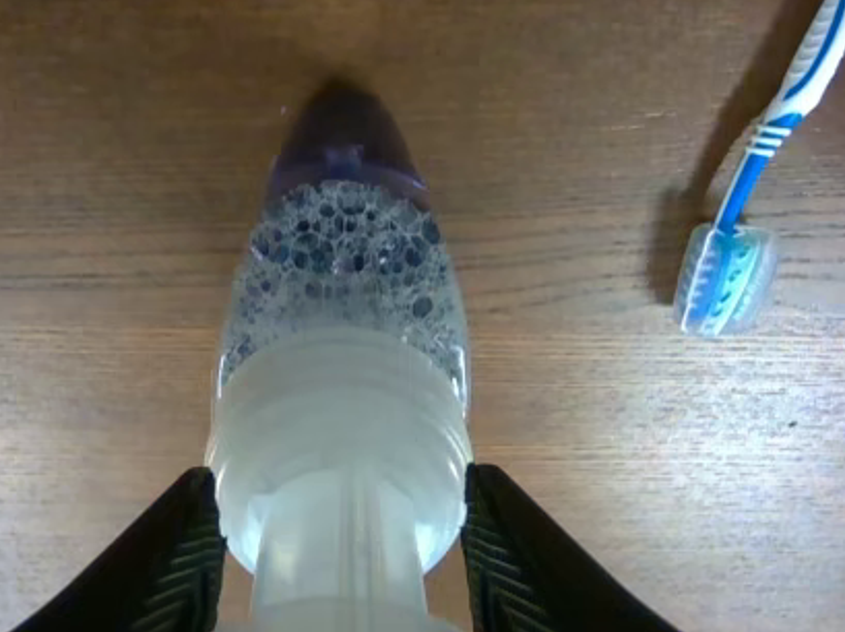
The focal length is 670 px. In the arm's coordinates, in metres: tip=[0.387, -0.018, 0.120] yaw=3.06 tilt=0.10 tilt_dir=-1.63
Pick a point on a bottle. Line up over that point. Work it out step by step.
Bottle: pixel (339, 445)
Spot straight below the gripper: (343, 502)
Error right in the image ≈ -0.001 m
Error up in the image ≈ 0.010 m
Image right, in the arm's axes = (cos(yaw), sin(yaw)) = (cos(3.06), sin(3.06)) = (-0.997, 0.082)
Image up, in the arm's axes = (-sin(yaw), cos(yaw)) = (-0.082, -0.997)
Move = error right × image right + error up × image up = -0.001 × (-0.997, 0.082) + 0.010 × (-0.082, -0.997) = (0.000, -0.010) m
New position = tip + move = (0.387, -0.018) + (0.000, -0.010) = (0.387, -0.028) m
Distance to move = √(0.000² + (-0.010)²) = 0.010 m
Lined up already (within 0.02 m)? 0.010 < 0.02, so yes
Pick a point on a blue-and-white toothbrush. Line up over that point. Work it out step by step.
Blue-and-white toothbrush: pixel (730, 263)
Spot straight below the gripper: (343, 502)
Error right in the image ≈ 0.117 m
Error up in the image ≈ -0.005 m, after correcting for the viewing angle (in raw pixels, the point is above the landing spot)
Image right, in the arm's axes = (cos(yaw), sin(yaw)) = (cos(3.06), sin(3.06)) = (-0.997, 0.082)
Image up, in the arm's axes = (-sin(yaw), cos(yaw)) = (-0.082, -0.997)
Move = error right × image right + error up × image up = 0.117 × (-0.997, 0.082) + (-0.005) × (-0.082, -0.997) = (-0.116, 0.015) m
New position = tip + move = (0.387, -0.018) + (-0.116, 0.015) = (0.271, -0.003) m
Distance to move = √((-0.116)² + 0.015²) = 0.117 m
Lined up already (within 0.02 m)? 0.117 ≥ 0.02, so no
